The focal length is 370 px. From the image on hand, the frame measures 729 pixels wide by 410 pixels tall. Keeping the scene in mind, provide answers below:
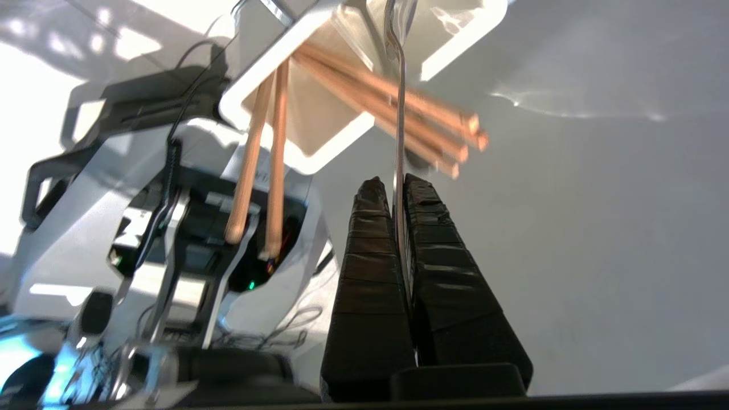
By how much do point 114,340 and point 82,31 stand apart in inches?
40.51

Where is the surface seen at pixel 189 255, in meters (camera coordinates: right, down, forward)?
(-0.354, 0.094, 0.752)

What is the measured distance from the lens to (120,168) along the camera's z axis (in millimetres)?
587

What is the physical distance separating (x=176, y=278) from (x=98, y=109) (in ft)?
1.25

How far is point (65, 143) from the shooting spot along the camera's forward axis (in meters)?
0.78

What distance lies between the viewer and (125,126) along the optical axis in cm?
57.0

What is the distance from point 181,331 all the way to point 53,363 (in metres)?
0.83

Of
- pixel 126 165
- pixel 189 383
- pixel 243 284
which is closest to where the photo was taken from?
pixel 189 383

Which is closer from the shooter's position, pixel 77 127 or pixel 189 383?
pixel 189 383

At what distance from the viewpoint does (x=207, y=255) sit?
76.7cm

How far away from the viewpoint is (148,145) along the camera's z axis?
1.877 ft

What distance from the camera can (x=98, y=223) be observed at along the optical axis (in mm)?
637

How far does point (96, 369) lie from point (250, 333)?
0.68 meters

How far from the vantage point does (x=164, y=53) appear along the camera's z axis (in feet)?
2.34

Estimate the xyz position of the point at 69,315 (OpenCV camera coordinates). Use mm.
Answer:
(-609, 221, 763)

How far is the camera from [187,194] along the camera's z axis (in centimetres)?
68.8

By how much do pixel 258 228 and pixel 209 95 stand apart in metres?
0.30

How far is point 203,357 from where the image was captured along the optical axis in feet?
1.53

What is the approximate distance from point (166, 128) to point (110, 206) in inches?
7.24

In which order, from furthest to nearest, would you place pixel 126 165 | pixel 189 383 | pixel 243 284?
pixel 243 284 → pixel 126 165 → pixel 189 383

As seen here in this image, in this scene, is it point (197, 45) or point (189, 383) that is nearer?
point (189, 383)

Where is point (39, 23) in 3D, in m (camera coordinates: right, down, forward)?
(-0.554, -0.318, 0.634)
